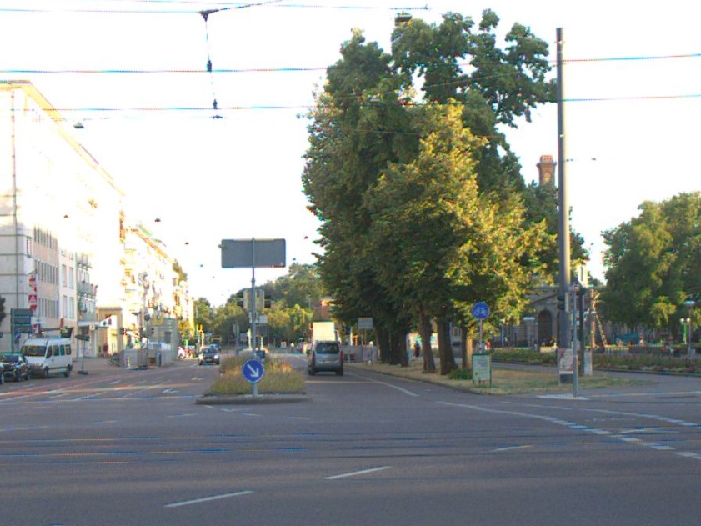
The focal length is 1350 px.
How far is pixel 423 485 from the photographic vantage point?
47.7 feet

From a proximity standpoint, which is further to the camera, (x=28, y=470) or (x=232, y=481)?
(x=28, y=470)

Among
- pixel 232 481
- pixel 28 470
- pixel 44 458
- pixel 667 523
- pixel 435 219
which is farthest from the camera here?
pixel 435 219

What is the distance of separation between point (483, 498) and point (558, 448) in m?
5.39

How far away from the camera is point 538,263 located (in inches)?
2262

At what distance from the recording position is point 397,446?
64.5 ft

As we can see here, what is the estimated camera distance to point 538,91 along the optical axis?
6291cm

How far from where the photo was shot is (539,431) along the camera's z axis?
21.9 meters

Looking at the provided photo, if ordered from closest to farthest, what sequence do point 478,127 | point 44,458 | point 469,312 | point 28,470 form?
point 28,470 → point 44,458 → point 469,312 → point 478,127

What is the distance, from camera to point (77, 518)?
1192cm

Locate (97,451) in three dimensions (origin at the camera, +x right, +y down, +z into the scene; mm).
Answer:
(-3720, 2637, 19533)

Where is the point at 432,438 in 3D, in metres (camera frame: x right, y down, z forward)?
(1.28, 2.63, 21.13)

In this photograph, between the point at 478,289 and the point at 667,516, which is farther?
the point at 478,289

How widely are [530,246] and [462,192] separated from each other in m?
4.80

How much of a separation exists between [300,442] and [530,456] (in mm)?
4263

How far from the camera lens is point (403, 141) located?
6408 cm

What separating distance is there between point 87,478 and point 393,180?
41.4 metres

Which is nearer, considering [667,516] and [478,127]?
[667,516]

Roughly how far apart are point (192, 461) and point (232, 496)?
13.9 feet

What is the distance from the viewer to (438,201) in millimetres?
54577

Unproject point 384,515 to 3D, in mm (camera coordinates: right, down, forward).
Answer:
(317, 2208, 12260)

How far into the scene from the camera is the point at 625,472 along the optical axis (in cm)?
1565

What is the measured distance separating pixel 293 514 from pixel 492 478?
12.2ft
